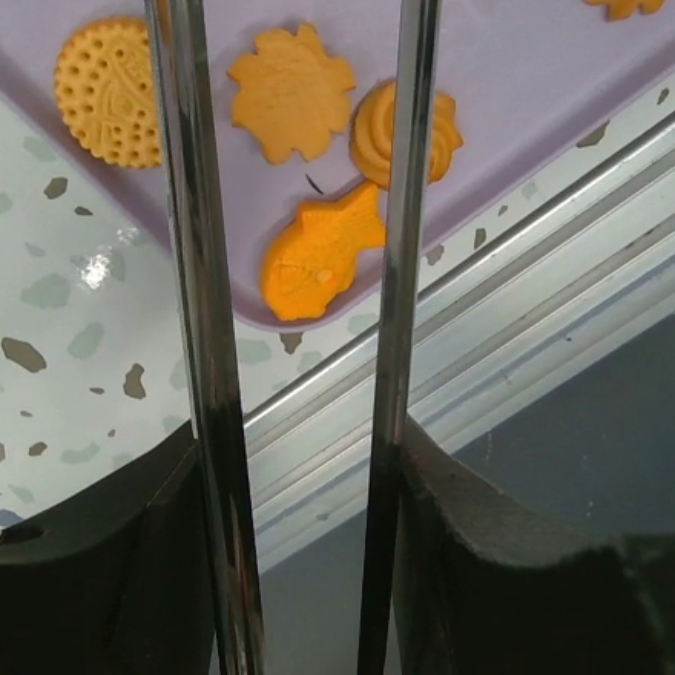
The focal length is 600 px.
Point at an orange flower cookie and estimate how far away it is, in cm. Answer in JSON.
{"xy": [290, 103], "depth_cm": 20.1}
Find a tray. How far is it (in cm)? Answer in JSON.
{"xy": [536, 68], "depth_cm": 22.1}
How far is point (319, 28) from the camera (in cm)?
20.2
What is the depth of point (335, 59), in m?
0.196
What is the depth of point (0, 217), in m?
0.222
